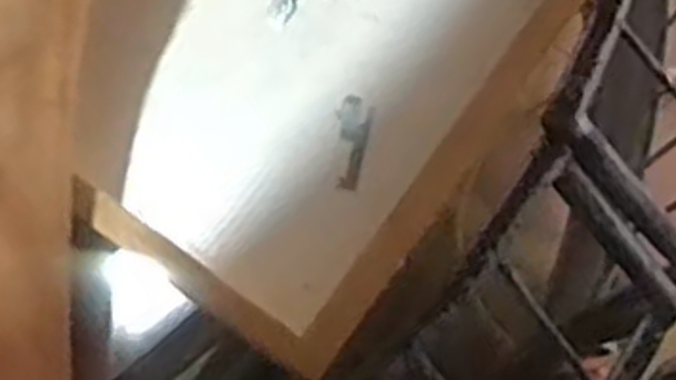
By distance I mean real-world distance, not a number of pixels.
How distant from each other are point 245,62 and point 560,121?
0.26 metres

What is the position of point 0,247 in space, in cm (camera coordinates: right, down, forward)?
(-10.3, 1.7, 34.5)

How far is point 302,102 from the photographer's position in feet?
1.38

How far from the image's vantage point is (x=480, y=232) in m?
0.62

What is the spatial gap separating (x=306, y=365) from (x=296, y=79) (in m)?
0.11

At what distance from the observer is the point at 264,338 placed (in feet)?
1.25

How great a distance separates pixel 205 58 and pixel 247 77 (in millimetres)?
17

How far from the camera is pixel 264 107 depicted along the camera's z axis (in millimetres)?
423

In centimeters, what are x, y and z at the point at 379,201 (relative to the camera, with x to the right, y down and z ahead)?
(1.5, 0.4, 41.4)

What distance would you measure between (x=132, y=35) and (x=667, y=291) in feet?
1.53

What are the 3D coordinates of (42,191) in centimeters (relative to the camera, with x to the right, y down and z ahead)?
(-9.4, 0.1, 35.9)

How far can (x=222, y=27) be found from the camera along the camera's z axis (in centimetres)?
42.4

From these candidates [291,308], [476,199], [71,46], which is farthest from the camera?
[476,199]

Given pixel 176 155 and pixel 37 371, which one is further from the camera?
pixel 176 155

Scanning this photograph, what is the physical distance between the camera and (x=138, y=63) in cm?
42.0

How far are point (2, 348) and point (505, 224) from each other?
1.131 feet

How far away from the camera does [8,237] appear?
347 millimetres

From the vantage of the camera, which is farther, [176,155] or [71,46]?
[176,155]

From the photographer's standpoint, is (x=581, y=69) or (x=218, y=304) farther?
(x=581, y=69)

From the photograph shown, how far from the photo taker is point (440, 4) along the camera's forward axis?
426 millimetres

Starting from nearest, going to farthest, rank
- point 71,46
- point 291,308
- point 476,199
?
point 71,46
point 291,308
point 476,199

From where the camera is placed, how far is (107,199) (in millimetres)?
400
